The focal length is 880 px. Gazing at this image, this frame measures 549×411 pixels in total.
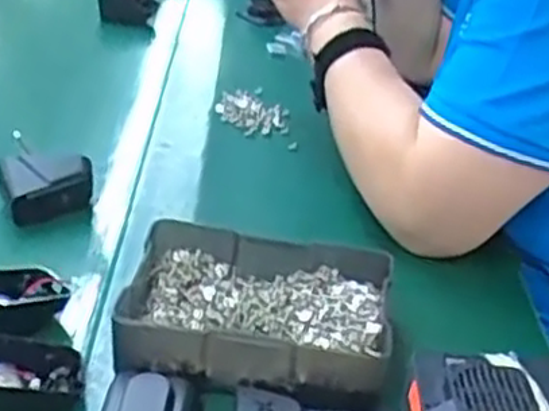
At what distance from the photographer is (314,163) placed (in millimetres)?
779

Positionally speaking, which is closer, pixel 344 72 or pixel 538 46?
pixel 538 46

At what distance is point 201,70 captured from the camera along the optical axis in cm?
93.8

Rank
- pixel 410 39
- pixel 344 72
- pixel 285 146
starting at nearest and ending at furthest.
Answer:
1. pixel 344 72
2. pixel 285 146
3. pixel 410 39

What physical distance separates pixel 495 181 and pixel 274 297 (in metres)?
0.18

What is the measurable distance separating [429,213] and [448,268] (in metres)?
0.05

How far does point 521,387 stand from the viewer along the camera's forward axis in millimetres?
418

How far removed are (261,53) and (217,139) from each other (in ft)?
0.78

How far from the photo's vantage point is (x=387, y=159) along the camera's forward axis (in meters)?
0.64

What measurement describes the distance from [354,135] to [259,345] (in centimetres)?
22.8

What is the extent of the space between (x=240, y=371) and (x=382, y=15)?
0.51 meters

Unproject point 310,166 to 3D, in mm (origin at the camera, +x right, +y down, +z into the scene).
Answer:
(32, -34, 773)

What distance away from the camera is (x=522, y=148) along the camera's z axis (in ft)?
1.94

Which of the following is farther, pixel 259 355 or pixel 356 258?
pixel 356 258

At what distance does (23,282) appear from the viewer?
1.899 ft

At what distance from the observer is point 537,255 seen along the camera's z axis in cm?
68.0

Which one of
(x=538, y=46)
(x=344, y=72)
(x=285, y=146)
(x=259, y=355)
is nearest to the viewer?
(x=259, y=355)

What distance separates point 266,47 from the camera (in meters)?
1.01

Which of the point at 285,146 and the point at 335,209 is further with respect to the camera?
the point at 285,146

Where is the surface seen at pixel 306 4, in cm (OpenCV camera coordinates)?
(2.8, -16.8, 74.7)

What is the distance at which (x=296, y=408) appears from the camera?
0.48m

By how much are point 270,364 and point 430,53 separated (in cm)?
53.8

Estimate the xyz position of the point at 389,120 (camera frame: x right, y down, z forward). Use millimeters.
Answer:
(85, -63, 653)
